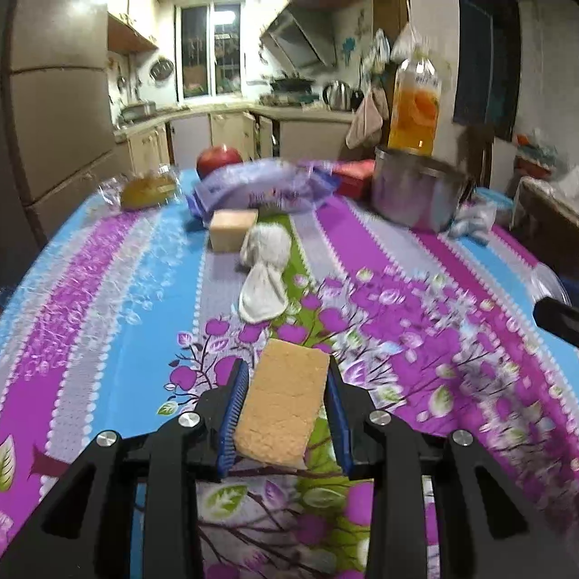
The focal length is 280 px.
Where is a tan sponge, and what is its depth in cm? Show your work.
Position in the image: (283, 404)
Endpoints: (246, 393), (318, 415)
Apparent span = sqrt((318 - 246)^2 + (415 - 393)^2) = 75 px
Physical span ≈ 2.6 cm
Distance from the camera = focal length * physical span / apparent span = 280 * 2.6 / 75 = 9.7 cm
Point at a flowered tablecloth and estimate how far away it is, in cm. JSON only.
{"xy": [101, 318], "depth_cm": 21.1}
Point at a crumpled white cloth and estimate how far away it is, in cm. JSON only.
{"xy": [264, 268], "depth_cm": 23.5}
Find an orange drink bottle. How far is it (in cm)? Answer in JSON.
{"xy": [414, 104], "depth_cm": 36.0}
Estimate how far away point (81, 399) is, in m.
0.151
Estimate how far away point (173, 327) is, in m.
0.207
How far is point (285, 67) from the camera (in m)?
2.185
